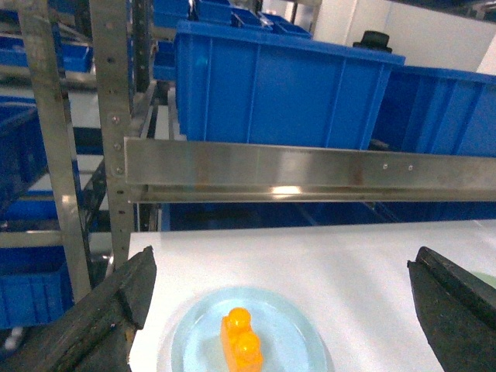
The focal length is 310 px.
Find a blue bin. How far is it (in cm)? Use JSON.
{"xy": [252, 87], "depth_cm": 45.2}
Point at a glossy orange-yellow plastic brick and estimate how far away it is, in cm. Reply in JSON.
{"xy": [240, 340], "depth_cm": 33.5}
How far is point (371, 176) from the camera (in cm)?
56.5
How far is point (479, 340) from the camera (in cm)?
7.6
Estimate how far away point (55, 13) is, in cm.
45.8
